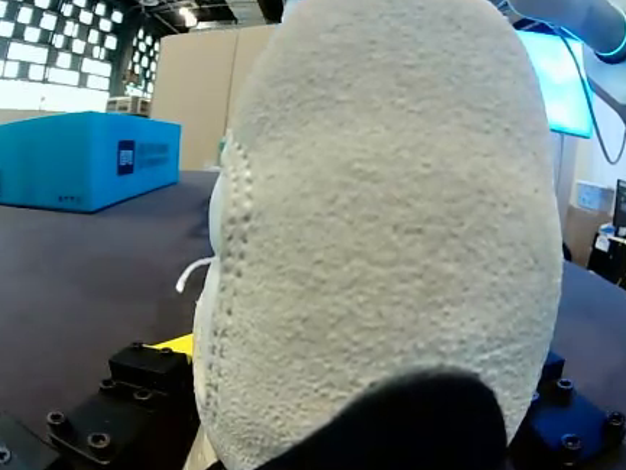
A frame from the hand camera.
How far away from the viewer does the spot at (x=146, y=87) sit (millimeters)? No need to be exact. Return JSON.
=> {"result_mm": 5196}
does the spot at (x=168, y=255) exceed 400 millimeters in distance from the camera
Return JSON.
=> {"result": false}
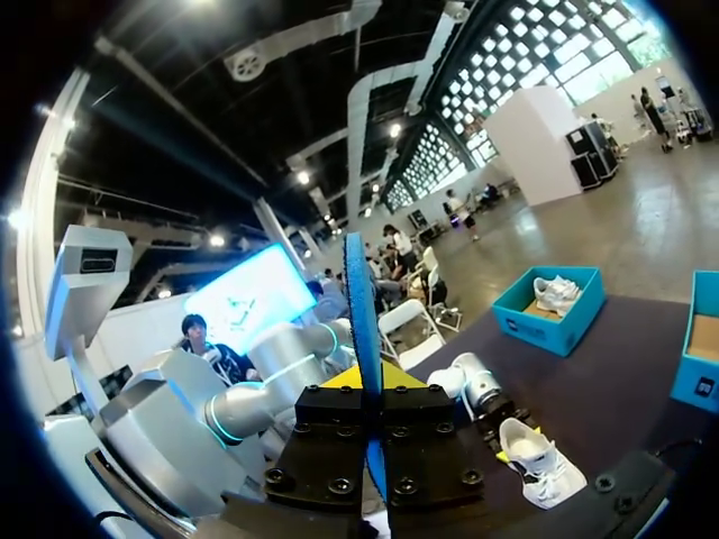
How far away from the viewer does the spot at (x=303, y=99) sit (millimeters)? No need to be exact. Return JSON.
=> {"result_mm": 3931}
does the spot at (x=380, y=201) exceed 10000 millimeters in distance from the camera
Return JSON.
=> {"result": false}
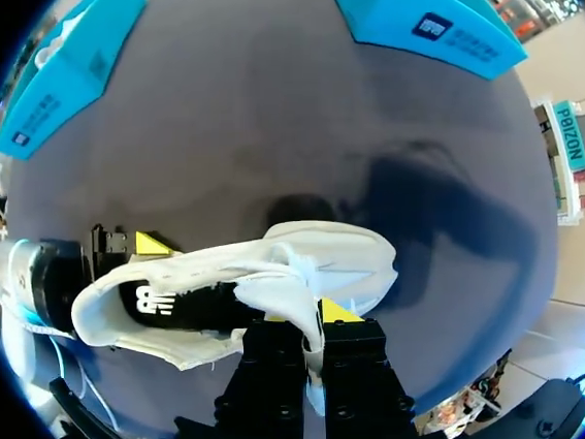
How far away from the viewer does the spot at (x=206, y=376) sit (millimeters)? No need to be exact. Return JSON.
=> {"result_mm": 206}
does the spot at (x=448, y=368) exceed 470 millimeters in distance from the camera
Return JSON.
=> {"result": false}
